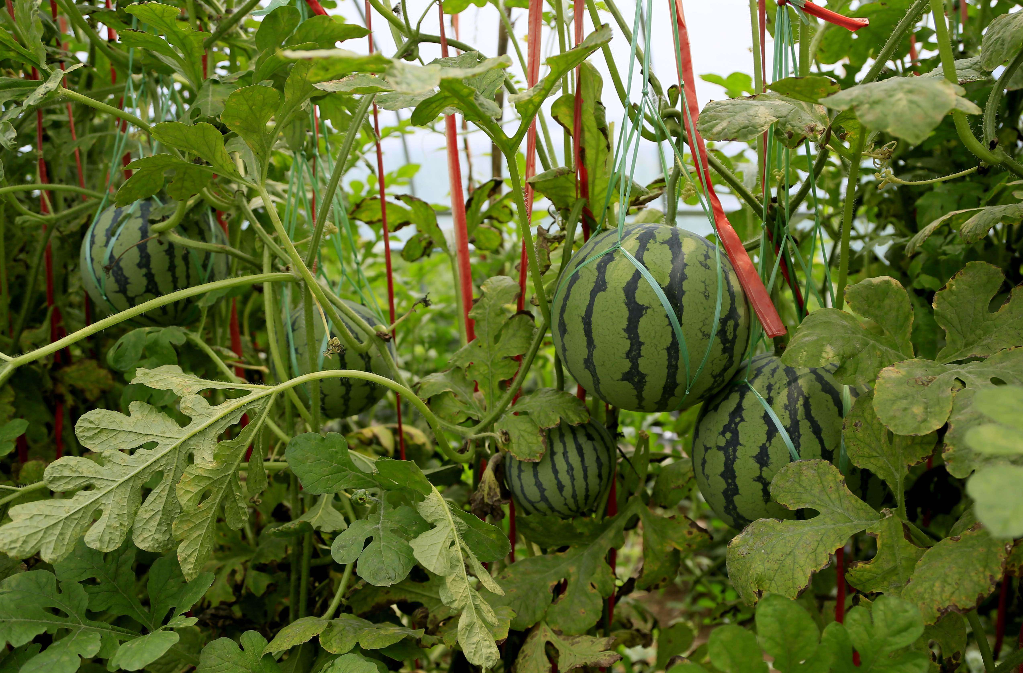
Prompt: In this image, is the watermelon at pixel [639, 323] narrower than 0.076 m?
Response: No

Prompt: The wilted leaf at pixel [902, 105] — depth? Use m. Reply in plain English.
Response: Looks like 0.578 m.

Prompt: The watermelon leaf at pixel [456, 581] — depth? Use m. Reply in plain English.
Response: It's 0.716 m away.

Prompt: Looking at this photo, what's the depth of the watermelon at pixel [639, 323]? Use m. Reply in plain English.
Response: Maybe 0.769 m.

